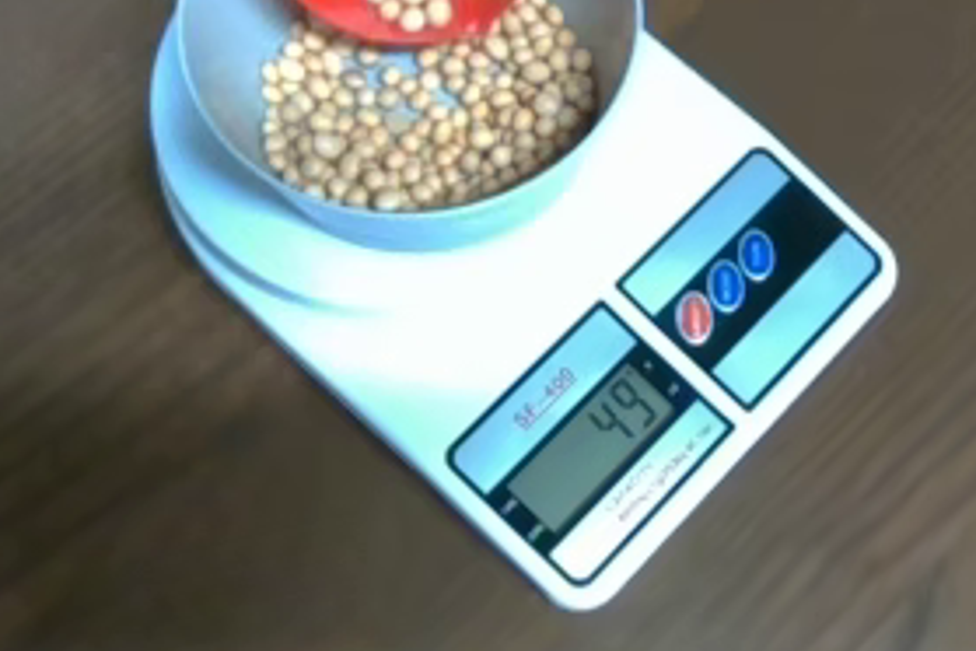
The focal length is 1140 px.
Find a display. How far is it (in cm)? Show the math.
Pixel: (627, 411)
Edges: (528, 510), (651, 387)
Size in pixels = √((651 - 528)² + (510 - 387)²) = 174 px
Real size ≈ 5.2 cm
Distance from the camera = focal length × real size / size in pixels = 1140 × 5.2 / 174 = 34.1 cm
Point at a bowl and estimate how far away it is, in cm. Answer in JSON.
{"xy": [236, 8], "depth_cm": 31.3}
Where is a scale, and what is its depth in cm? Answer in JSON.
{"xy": [571, 358], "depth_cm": 33.7}
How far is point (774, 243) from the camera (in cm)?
35.5
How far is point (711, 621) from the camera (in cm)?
33.9
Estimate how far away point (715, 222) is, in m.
0.353
